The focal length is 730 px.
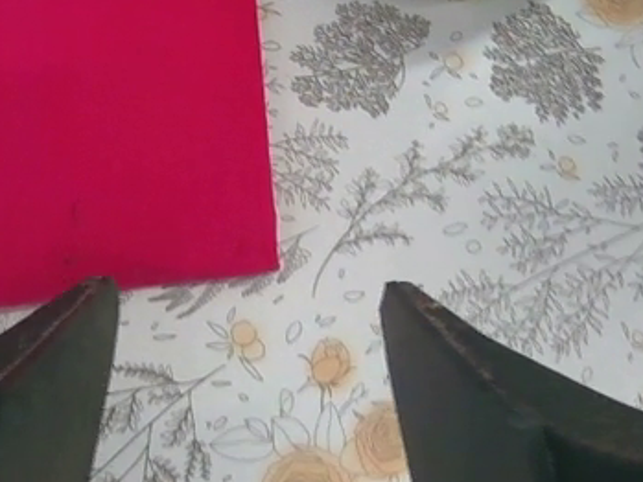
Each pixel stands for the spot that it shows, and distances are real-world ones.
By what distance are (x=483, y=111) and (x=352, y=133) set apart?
0.06 metres

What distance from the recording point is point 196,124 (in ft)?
1.00

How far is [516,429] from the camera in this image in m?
0.08

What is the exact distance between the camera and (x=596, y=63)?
1.185 ft

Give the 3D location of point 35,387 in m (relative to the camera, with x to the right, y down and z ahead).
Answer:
(-0.039, 0.020, 0.097)

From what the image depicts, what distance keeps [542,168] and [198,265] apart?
0.17m

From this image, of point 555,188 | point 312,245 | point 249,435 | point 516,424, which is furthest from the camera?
point 555,188

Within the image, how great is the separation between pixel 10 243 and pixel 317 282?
129 millimetres

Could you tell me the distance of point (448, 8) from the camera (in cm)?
35.6

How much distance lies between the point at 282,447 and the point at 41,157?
0.16m

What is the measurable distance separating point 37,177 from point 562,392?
249 mm

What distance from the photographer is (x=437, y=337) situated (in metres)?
0.11

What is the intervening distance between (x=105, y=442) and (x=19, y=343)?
0.20 metres

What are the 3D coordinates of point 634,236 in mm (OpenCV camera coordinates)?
(143, -3, 344)

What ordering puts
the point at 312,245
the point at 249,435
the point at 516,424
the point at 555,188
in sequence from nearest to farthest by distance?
the point at 516,424, the point at 249,435, the point at 312,245, the point at 555,188

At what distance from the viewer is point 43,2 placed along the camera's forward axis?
30.5cm

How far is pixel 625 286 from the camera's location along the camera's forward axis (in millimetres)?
338

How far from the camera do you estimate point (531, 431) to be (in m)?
0.08

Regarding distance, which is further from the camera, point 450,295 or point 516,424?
point 450,295

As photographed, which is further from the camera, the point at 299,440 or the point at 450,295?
the point at 450,295

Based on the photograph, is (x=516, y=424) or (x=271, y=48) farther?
(x=271, y=48)

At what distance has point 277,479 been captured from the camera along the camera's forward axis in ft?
0.97

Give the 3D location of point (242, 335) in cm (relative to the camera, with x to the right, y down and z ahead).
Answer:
(-3.4, 4.0, 30.7)
